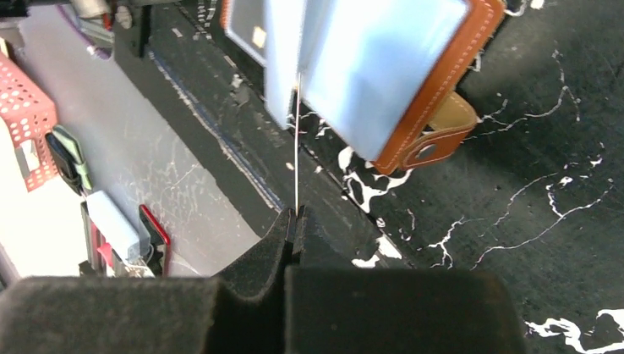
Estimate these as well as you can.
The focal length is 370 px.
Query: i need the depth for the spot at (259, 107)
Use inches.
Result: 10.7 inches
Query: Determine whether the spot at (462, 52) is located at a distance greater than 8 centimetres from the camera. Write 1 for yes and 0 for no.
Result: 1
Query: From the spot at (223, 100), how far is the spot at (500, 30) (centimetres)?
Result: 21.2 centimetres
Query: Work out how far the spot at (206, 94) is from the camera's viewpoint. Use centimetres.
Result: 31.0 centimetres
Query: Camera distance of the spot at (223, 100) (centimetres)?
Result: 29.7 centimetres
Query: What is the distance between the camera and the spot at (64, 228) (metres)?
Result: 0.897 metres
